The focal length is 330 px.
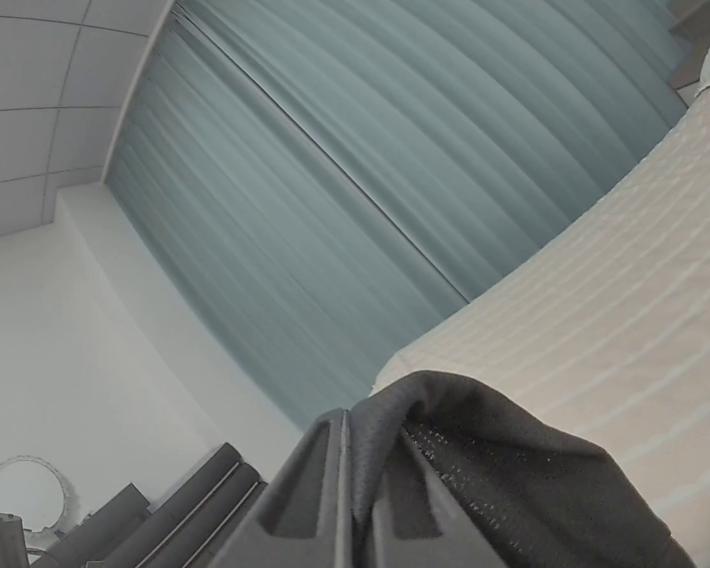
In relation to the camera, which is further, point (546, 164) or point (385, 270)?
point (385, 270)

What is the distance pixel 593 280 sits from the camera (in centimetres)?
62.8

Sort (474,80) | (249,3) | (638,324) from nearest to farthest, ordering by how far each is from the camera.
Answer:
(638,324)
(474,80)
(249,3)

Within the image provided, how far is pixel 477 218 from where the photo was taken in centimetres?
138.7

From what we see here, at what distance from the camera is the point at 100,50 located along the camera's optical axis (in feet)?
4.671

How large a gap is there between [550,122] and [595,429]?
48.50 inches

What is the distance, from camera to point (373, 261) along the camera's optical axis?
166.8cm

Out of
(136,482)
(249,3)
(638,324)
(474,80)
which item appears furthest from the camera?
(136,482)

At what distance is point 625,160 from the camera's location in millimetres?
1054

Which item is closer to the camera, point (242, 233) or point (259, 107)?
point (259, 107)

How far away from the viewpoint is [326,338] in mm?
1980

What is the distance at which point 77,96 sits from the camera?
156.1 centimetres

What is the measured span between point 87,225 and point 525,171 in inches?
117.07

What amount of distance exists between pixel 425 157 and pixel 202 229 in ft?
5.014

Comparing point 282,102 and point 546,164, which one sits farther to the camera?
point 282,102

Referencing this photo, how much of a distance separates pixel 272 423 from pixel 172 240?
1543 millimetres

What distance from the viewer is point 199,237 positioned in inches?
82.99

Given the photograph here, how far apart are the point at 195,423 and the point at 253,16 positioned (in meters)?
2.640

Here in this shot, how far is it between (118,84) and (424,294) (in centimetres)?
251.9

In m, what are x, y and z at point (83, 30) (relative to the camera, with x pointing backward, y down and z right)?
(-1.223, -1.461, -1.637)

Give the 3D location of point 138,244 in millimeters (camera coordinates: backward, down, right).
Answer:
(-2342, -282, -1759)

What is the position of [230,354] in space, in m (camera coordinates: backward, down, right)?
(-2.385, 0.550, -0.932)

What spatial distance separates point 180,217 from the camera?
2119 millimetres
